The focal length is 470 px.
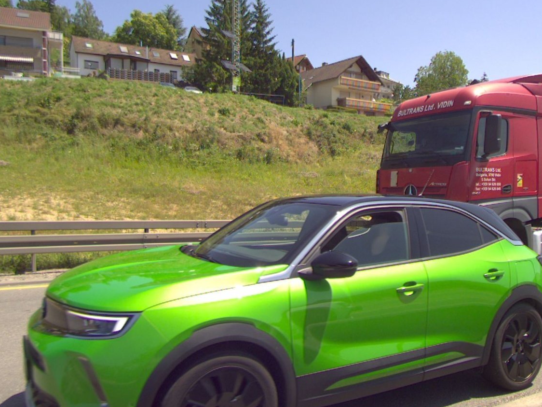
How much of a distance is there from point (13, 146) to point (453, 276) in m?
29.2

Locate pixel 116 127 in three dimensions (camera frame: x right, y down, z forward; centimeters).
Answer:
(-1009, -482, 3163)

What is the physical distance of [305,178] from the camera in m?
27.6

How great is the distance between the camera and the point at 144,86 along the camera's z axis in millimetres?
36214

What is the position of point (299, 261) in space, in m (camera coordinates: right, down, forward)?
(0.19, 0.36, 3.08)

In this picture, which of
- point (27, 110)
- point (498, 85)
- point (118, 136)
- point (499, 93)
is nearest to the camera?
point (499, 93)

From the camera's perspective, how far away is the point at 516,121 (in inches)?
334

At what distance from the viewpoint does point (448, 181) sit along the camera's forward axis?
9.11m

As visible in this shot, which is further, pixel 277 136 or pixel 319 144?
pixel 319 144

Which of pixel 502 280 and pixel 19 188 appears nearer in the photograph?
pixel 502 280

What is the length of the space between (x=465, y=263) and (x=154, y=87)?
3565 centimetres

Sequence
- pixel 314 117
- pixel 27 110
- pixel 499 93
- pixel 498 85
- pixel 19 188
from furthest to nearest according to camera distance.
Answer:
pixel 314 117 → pixel 27 110 → pixel 19 188 → pixel 498 85 → pixel 499 93

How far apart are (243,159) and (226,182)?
22.3 feet

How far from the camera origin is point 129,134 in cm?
3024

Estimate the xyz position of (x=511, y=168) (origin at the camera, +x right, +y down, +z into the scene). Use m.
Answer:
(4.59, -0.65, 8.83)

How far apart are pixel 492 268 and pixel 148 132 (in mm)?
29813

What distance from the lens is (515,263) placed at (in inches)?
146

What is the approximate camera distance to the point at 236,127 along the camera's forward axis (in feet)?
114

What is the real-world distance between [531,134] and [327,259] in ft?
25.7

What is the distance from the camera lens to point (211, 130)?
31702mm

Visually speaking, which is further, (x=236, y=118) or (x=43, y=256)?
(x=236, y=118)

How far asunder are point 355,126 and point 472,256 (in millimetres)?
44343

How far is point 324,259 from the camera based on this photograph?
3.24 meters
